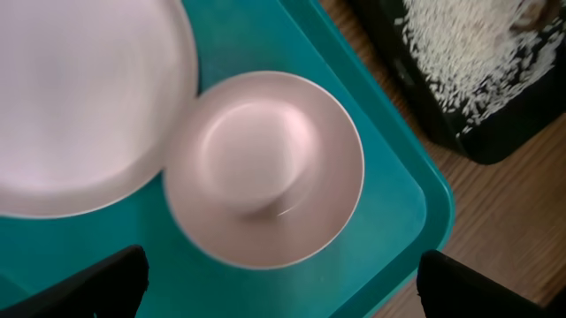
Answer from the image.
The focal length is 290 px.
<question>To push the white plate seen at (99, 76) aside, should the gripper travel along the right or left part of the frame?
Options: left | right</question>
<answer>left</answer>
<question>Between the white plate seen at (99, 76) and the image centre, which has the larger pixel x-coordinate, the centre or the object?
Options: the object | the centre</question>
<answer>the centre</answer>
